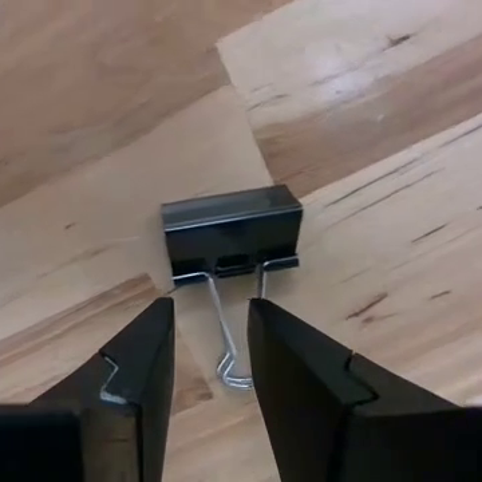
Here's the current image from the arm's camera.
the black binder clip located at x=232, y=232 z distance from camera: 10 centimeters
